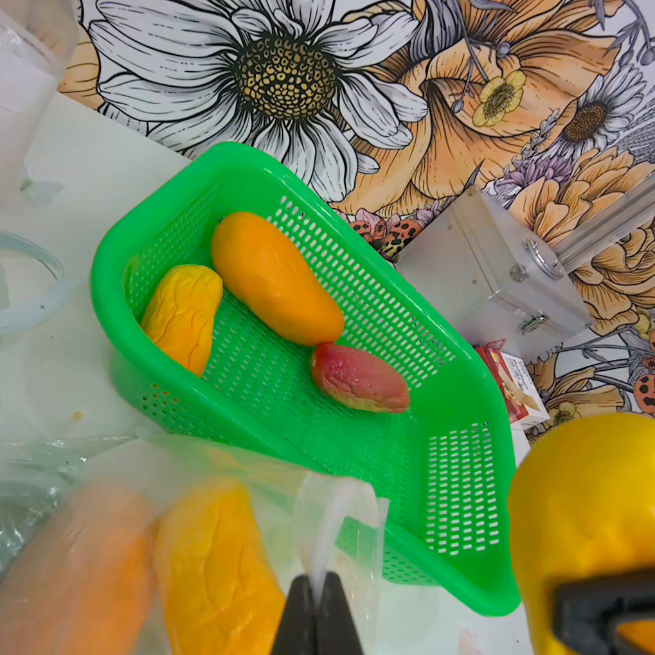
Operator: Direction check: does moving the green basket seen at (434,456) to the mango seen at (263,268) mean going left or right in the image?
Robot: left
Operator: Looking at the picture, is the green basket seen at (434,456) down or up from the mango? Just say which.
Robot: down
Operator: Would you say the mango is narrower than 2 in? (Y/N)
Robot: N
